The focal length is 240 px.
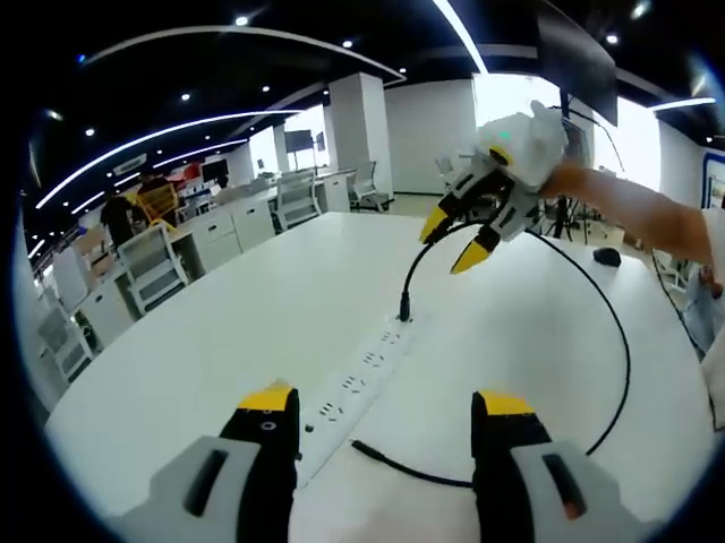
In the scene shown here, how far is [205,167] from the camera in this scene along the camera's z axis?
10.724 ft

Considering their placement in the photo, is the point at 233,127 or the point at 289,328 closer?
the point at 289,328

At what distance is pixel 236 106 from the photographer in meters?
3.314

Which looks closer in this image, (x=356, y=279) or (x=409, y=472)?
(x=409, y=472)

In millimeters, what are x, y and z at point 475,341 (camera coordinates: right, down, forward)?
(129, 84, 288)

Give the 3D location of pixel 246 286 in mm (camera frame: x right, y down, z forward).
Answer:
(-297, 22, 491)

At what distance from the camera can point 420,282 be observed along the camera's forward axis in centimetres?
43.0

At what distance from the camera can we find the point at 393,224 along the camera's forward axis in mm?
737

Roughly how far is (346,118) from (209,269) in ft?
10.181

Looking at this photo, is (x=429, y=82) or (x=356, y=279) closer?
(x=356, y=279)

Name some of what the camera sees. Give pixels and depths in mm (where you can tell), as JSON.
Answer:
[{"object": "black data cable", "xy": [623, 339]}, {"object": "white table", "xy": [204, 351], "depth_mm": 311}, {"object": "USB connector", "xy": [403, 308], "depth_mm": 336}, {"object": "white power strip", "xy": [360, 376], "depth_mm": 265}]

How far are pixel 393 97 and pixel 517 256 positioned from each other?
4.673 metres

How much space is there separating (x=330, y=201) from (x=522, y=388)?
2.803 meters

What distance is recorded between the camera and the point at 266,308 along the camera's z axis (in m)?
0.409

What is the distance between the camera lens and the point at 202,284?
0.539 m

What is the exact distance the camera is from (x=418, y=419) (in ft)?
0.682

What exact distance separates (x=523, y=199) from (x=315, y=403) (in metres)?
0.317

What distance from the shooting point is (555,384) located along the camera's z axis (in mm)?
201
